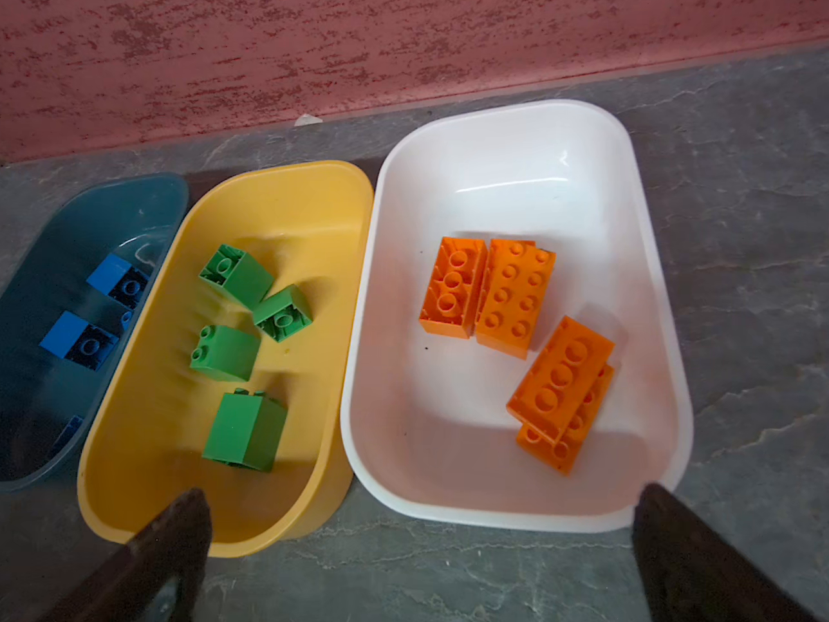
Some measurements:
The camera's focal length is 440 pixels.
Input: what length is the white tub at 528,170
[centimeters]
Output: 24.4
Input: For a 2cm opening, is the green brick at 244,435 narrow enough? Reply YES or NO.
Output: NO
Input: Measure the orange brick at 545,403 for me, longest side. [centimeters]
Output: 6.3
